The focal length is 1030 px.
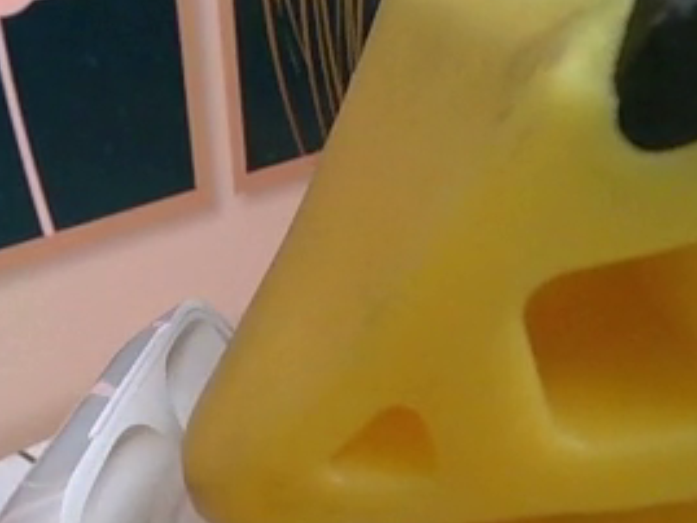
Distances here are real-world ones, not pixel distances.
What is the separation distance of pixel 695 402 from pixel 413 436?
1.5 centimetres

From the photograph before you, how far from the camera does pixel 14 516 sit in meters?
0.07

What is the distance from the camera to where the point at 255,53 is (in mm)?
662

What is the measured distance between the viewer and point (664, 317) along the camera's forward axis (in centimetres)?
5.5

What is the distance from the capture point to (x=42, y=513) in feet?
0.21

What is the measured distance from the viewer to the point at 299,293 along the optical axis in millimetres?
61

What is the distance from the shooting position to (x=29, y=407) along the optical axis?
577mm

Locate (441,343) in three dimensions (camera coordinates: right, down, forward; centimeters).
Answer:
(0.5, 0.4, 5.0)

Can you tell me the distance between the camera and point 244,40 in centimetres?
65.3

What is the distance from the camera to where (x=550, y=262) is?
1.86 inches

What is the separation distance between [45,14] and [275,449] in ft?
1.75

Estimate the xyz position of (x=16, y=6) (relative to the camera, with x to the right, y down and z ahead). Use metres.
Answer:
(-0.171, -0.130, 0.534)

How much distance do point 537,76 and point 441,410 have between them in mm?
17

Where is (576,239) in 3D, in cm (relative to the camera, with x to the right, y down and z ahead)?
(1.0, -0.1, 4.6)

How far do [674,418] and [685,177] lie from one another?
0.01 m

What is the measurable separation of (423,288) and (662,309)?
0.55 inches

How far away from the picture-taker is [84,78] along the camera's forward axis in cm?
57.2
